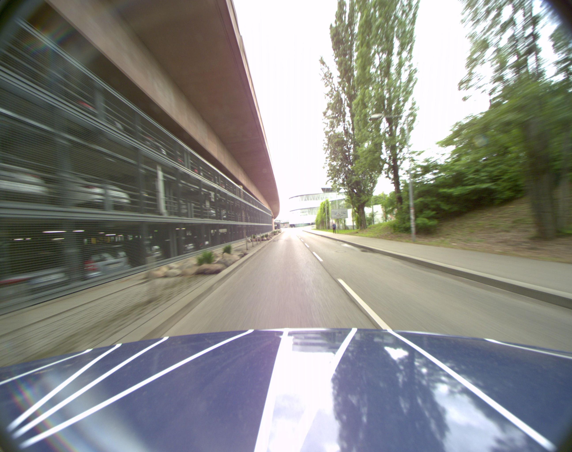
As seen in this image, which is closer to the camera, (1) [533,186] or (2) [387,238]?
(1) [533,186]

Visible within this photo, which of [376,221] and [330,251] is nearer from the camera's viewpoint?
[330,251]

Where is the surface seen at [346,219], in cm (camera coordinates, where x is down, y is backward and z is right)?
(-186, -4031, 1195)

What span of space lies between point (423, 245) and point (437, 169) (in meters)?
6.64

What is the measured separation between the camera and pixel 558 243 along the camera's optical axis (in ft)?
24.2

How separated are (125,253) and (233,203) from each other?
41.5 ft

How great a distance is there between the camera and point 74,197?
17.0ft

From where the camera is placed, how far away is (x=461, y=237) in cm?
1179

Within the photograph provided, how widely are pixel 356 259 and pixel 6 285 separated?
10.7 metres

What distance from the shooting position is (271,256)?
11495 millimetres

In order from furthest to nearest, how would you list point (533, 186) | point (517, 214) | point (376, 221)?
point (376, 221)
point (517, 214)
point (533, 186)

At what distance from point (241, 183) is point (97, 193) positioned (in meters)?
21.3

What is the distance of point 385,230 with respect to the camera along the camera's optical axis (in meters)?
21.9

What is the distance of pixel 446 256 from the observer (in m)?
8.38

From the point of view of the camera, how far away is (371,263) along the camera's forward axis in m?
8.56

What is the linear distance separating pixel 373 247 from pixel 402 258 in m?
4.39

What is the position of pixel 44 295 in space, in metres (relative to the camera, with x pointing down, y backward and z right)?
(1.42, -4.27, -5.17)

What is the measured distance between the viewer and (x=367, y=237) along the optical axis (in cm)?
2064

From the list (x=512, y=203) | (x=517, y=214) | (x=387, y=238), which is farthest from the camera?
(x=387, y=238)

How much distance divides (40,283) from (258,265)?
244 inches

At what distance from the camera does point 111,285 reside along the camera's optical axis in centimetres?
577

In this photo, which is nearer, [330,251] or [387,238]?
[330,251]

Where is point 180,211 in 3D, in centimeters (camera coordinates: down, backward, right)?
(-83, -1001, -532)
